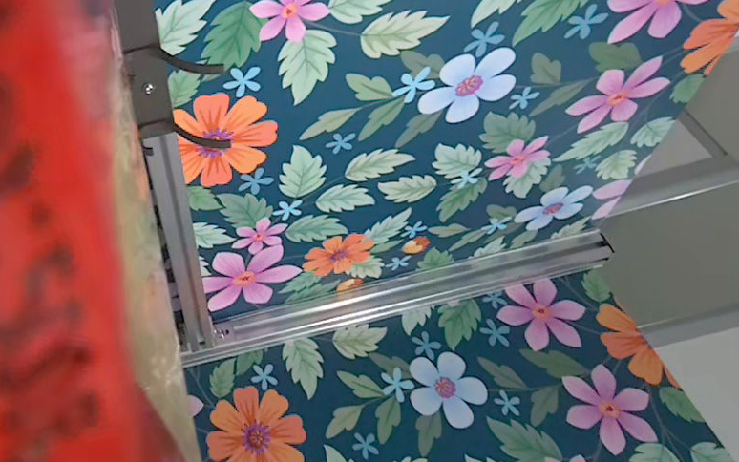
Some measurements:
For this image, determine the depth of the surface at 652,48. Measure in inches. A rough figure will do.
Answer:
about 28 inches
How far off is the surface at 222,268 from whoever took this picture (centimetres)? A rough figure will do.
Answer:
about 76 centimetres
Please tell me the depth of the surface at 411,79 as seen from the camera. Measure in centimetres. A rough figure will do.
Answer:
about 62 centimetres
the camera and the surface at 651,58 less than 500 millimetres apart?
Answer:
no
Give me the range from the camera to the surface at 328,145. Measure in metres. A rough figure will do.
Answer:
about 0.65 metres
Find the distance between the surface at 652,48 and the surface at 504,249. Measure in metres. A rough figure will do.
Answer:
about 0.32 metres
